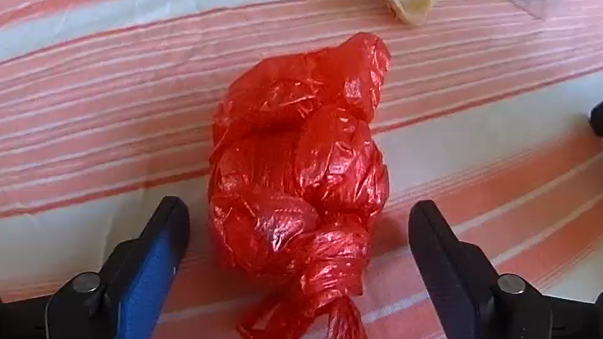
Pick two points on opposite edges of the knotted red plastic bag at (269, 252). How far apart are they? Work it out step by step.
Actual size ≈ 3.8 cm
Edges: (216, 252), (369, 253)
Size in pixels = sqrt((369 - 216)^2 + (253 - 252)^2) = 153 px
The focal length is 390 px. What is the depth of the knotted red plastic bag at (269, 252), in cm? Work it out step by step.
Distance = focal length * actual size / size in pixels = 390 * 3.8 / 153 = 9.7 cm
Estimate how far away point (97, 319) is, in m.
0.07
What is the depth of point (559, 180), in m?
0.14
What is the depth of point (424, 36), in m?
0.18
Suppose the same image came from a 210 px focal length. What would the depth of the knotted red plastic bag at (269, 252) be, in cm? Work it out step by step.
Distance = focal length * actual size / size in pixels = 210 * 3.8 / 153 = 5.2 cm
